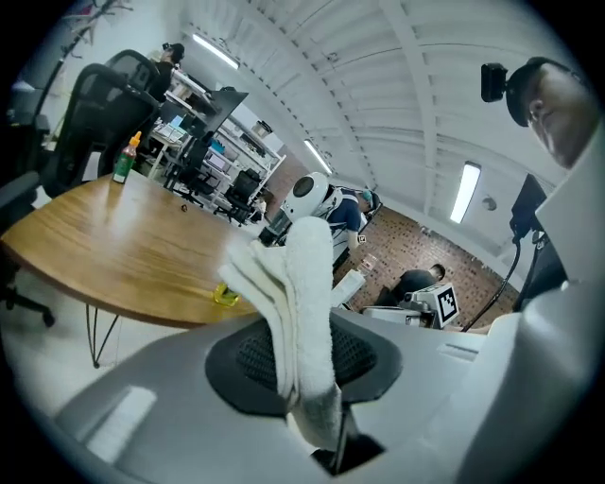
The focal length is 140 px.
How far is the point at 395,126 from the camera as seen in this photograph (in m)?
1.555

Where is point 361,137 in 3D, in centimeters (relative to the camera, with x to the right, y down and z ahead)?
(114.0, -197.3, 228.0)

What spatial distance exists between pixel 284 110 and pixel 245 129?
3.576ft

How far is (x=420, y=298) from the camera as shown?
0.701 feet

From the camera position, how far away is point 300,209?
95.3 centimetres

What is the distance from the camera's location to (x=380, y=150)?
2.252 m

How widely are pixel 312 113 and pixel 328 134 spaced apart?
1.974 feet

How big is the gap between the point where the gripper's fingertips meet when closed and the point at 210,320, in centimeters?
24.1

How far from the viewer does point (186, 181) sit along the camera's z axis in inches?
67.47

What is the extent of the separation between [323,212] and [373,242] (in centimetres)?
239.7

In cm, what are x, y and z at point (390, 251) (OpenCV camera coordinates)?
(180.9, 23.6, 263.8)

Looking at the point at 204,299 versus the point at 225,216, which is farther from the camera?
the point at 225,216

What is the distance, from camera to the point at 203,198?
2.714 m

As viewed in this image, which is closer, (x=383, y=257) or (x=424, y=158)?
(x=424, y=158)

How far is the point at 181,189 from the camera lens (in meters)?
1.981

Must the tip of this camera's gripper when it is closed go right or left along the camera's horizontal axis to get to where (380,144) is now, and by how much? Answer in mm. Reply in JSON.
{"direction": "right", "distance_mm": 1409}

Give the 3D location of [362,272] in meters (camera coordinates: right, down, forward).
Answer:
(1.227, 0.658, 2.738)

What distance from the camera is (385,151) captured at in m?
2.190

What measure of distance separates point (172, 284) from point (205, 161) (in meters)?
2.962

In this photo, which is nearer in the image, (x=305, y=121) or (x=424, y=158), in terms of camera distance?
(x=424, y=158)

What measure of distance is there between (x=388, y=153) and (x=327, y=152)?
4.499 ft

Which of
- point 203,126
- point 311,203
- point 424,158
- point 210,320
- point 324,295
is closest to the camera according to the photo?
point 324,295

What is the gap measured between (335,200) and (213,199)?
2696 mm

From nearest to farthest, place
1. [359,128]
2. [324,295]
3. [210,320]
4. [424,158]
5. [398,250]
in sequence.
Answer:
[324,295] → [210,320] → [424,158] → [359,128] → [398,250]

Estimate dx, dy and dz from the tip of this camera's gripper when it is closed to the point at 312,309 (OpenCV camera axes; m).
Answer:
(-0.002, -0.012, -0.029)

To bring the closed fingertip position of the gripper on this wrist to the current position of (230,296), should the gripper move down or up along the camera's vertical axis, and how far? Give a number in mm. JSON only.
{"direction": "down", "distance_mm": 71}

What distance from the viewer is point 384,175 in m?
2.811
